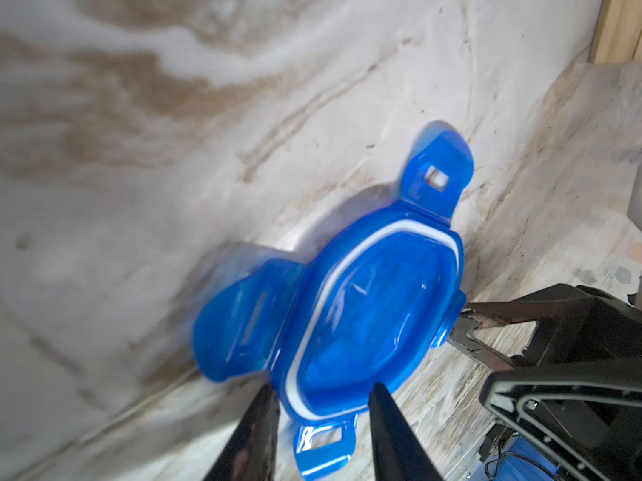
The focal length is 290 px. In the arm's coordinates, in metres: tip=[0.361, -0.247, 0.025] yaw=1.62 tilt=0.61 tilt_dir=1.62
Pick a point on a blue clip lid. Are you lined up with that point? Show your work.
Blue clip lid: pixel (339, 322)
Where the gripper would land, going straight down: (321, 393)
Gap right in the picture ≈ 0.008 m
Gap up in the picture ≈ 0.023 m
Picture right, in the arm's axes = (cos(yaw), sin(yaw)) = (cos(1.62), sin(1.62)) = (-0.049, 0.999)
Picture up, in the arm's axes = (-sin(yaw), cos(yaw)) = (-0.999, -0.049)
Move = gap right * picture right + gap up * picture up = 0.008 * (-0.049, 0.999) + 0.023 * (-0.999, -0.049) = (-0.023, 0.007) m
Target = tip + move = (0.361, -0.247) + (-0.023, 0.007) = (0.338, -0.240) m
Distance to move = sqrt((-0.023)^2 + 0.007^2) = 0.024 m
Lined up (within 0.02 m)? 0.024 >= 0.02, so no
